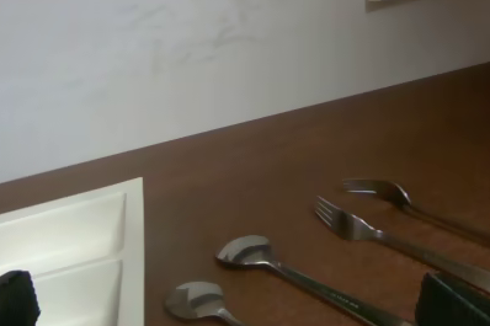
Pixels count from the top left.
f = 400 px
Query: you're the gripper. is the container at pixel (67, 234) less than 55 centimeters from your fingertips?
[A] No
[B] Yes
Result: [B] Yes
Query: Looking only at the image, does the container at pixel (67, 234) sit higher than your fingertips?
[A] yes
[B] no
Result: [A] yes
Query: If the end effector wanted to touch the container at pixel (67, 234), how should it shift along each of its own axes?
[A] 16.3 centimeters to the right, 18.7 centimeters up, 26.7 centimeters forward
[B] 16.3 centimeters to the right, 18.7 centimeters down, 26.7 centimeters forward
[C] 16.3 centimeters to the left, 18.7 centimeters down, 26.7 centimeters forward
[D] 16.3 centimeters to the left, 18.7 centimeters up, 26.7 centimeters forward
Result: [C] 16.3 centimeters to the left, 18.7 centimeters down, 26.7 centimeters forward
